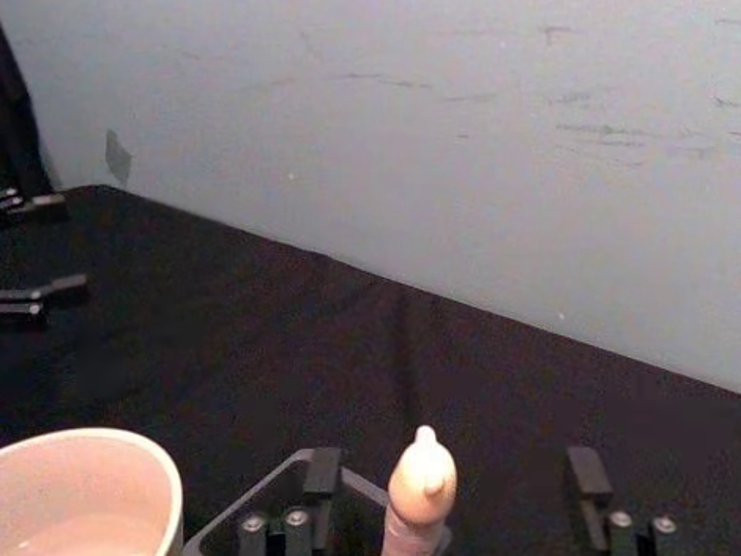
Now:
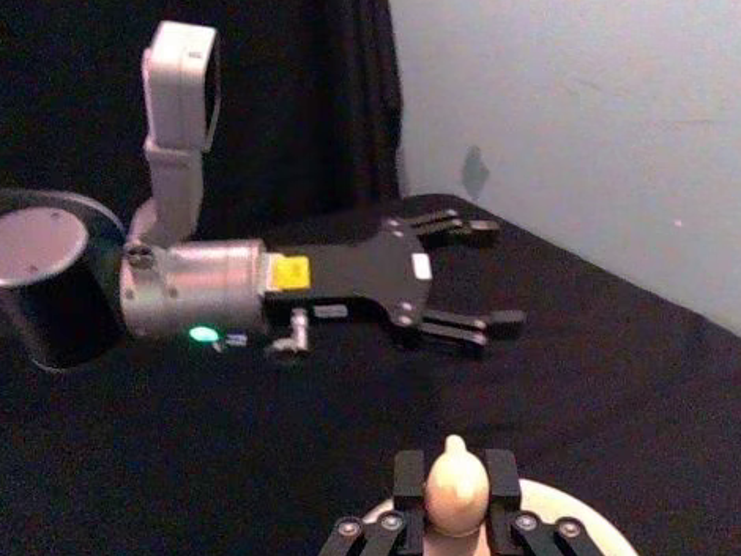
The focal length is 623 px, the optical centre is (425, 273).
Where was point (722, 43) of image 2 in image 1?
[281, 6]
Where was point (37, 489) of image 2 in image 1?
out of view
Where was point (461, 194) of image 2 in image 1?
[109, 180]
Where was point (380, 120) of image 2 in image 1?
[5, 114]
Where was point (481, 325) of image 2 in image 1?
[37, 295]
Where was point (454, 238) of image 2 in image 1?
[16, 217]
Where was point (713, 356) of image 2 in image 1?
[328, 289]
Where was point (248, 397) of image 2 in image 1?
out of view
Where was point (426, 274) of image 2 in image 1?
out of view
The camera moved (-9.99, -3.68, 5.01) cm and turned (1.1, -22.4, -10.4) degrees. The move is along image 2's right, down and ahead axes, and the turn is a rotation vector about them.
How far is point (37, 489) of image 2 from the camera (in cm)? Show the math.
Match in image 1: out of view, so can't triangulate
Estimated depth ≈ 39.2 cm
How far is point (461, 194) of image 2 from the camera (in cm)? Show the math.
Match in image 1: (109, 180)
Lens distortion: small
Corrected for the turn = (109, 180) rotated by (-1.1, 22.4, 10.4) degrees = (393, 172)
Parallax in x = 393 - 461 = -68 px
Pixels from centre = 393 - 425 = -32 px
Depth = (focal length * move right - pixels from centre * move ahead) / parallax = (623 * (-9.99) - (-32) * 5.01) / (-68) = (-6223.77 - (-160.32)) / (-68) = -6063.45 / (-68) = 89.2 cm
